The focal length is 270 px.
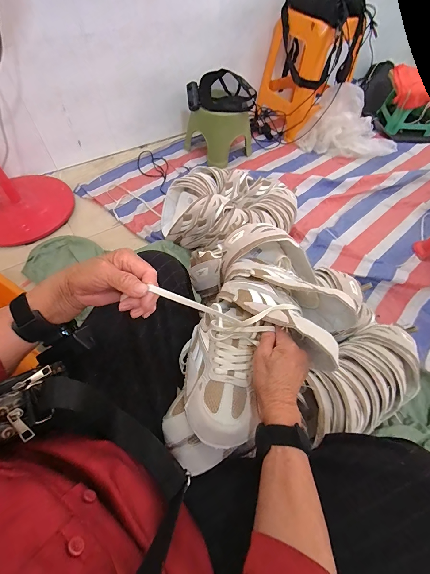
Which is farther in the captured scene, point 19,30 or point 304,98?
point 304,98

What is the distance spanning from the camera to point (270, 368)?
356mm

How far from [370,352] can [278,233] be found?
1.355 ft

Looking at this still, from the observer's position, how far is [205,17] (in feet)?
4.169

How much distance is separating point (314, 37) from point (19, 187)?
1.501 meters

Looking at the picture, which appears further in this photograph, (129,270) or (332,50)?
(332,50)

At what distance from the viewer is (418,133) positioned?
1.595 meters

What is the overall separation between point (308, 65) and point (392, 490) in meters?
1.648

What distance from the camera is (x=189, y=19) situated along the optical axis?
1.262m

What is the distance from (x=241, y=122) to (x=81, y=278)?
4.046 ft

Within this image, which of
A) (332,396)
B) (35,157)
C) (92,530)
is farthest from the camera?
(35,157)

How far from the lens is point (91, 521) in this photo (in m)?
0.225

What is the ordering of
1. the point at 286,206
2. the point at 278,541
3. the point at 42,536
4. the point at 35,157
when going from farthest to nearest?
1. the point at 35,157
2. the point at 286,206
3. the point at 278,541
4. the point at 42,536

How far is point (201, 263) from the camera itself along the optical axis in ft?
2.003

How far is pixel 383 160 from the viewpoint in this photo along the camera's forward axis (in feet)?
4.618

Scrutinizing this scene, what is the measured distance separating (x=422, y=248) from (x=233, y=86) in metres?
1.065

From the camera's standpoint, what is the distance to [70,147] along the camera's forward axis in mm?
1350

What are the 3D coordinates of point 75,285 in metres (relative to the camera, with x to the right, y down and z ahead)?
(-0.161, -0.001, 0.313)

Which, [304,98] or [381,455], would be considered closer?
[381,455]

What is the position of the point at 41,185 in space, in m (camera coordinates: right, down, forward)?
(-0.809, -0.474, 1.265)

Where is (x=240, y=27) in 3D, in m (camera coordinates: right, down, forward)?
(0.126, -1.258, 1.316)

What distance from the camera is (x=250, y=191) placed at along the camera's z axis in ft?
3.552

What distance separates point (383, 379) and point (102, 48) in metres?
1.634
